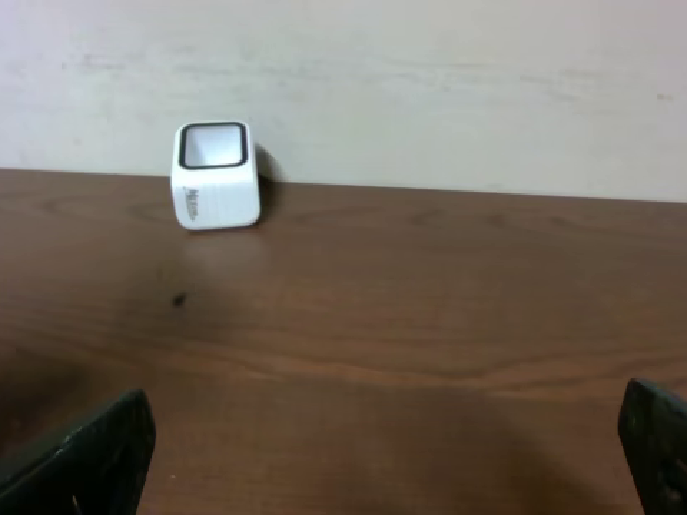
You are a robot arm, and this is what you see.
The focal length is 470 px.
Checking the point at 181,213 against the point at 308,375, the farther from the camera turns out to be the point at 181,213.
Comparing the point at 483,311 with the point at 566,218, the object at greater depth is the point at 566,218.
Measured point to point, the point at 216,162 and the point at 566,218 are three hundred ninety-seven millimetres apart.
